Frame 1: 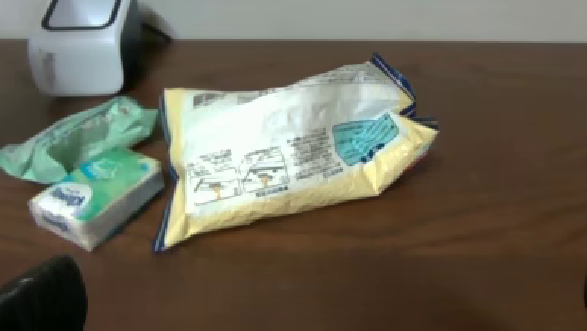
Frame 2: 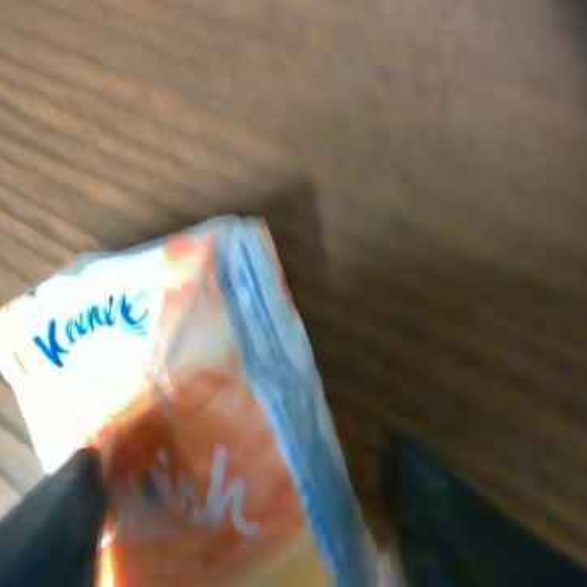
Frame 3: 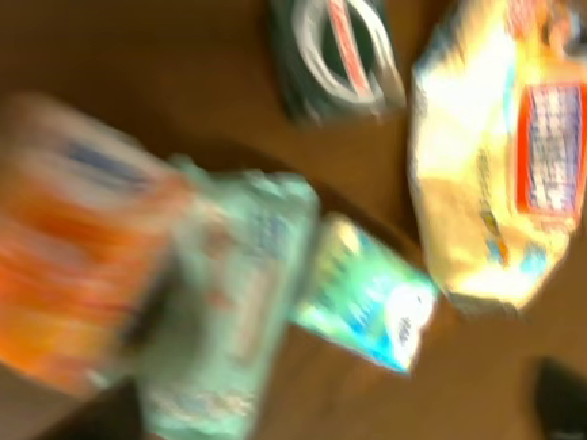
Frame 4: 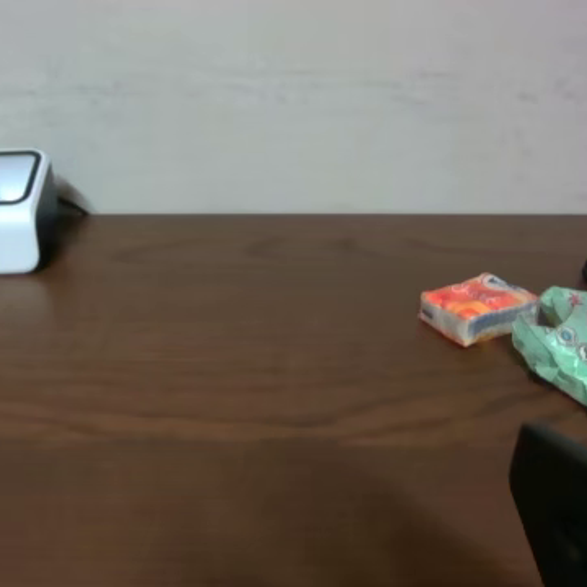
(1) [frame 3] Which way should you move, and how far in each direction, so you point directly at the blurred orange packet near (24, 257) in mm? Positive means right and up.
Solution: (-97, +8)
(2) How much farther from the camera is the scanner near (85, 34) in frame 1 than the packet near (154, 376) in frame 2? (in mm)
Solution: 381
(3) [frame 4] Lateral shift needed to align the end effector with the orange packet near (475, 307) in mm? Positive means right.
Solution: +181
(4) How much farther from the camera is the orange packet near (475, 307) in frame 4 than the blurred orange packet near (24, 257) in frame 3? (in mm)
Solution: 250
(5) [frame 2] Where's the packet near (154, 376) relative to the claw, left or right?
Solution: left
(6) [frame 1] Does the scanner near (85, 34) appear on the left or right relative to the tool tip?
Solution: left
